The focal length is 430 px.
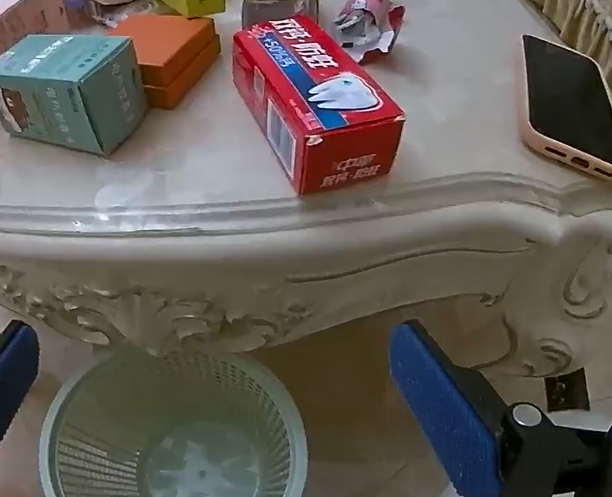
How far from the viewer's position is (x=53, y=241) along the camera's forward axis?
0.179 meters

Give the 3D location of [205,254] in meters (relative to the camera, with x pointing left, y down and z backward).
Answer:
(0.044, 0.003, -0.184)

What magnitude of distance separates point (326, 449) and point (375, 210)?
1.550 feet

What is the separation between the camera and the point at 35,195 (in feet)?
0.605

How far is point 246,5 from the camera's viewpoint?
0.218 m

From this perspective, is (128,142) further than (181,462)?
No

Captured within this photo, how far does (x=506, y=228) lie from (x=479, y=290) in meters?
0.129

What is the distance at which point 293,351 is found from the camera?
640 millimetres

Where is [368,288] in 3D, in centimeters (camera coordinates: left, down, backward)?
(-4.3, 2.7, -29.3)

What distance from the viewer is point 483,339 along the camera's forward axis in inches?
15.71

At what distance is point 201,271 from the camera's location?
0.194m

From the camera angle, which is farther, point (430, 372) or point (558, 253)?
point (558, 253)

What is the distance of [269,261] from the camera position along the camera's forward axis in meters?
0.191

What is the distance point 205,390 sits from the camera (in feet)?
1.572

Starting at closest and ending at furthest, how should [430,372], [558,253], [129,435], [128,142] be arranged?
[430,372] < [128,142] < [558,253] < [129,435]

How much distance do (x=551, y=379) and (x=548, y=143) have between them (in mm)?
574

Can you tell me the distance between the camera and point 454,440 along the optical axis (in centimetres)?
8.2

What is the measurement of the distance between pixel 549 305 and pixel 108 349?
400 mm

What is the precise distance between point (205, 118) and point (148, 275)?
90 mm

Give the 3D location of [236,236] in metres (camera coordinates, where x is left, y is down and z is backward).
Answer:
(0.030, -0.005, -0.185)

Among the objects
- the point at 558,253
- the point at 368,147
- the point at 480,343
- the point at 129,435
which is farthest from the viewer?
the point at 129,435

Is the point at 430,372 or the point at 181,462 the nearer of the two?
the point at 430,372

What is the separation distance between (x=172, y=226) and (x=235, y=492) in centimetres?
47.7
